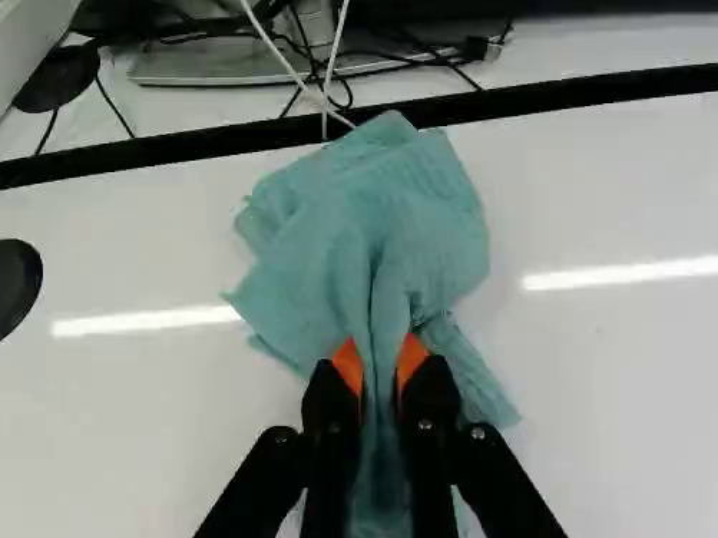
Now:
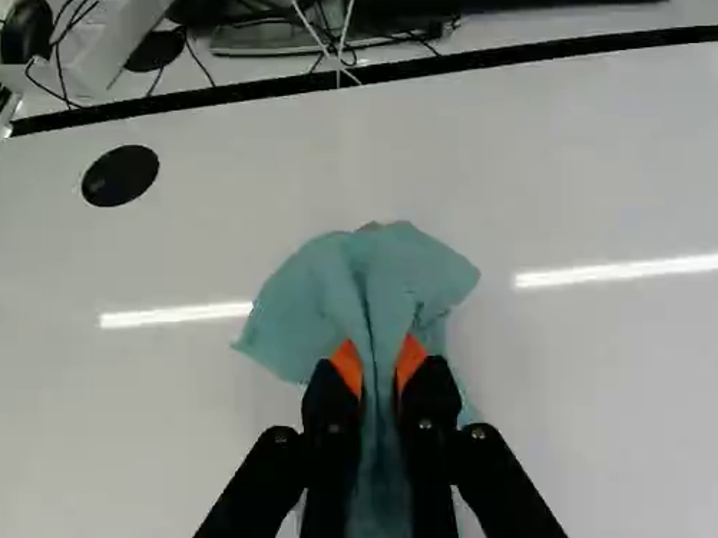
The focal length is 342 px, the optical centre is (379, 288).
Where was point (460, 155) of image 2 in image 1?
[524, 274]
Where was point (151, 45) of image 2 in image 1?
[52, 70]
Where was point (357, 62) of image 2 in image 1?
[353, 101]
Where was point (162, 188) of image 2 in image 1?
[44, 322]
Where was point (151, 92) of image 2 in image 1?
[41, 148]
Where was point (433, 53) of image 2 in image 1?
[469, 86]
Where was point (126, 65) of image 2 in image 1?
[15, 102]
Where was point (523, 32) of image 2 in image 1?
[606, 52]
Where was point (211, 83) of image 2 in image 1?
[129, 134]
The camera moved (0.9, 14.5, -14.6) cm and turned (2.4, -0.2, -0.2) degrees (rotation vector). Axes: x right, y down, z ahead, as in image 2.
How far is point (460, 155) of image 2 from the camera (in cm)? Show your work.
In image 1: (524, 274)
Lens distortion: small
With the camera's turn undone = (524, 274) rotated by (-2.4, 0.2, 0.2) degrees = (525, 289)
Parallax in y = 289 − 155 = 134 px
Pixels from centre = 289 − 288 = 1 px
Depth = (focal length × move down − pixels from centre × move ahead) ÷ parallax = (342 × 14.5 − 1 × (-14.6)) ÷ 134 = (4959 − (-14.6)) ÷ 134 = 4973.6 ÷ 134 = 37.1 cm
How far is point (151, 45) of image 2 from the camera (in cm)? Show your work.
In image 1: (52, 70)
Lens distortion: too large to triangulate
Depth by eye ≈ 47.6 cm
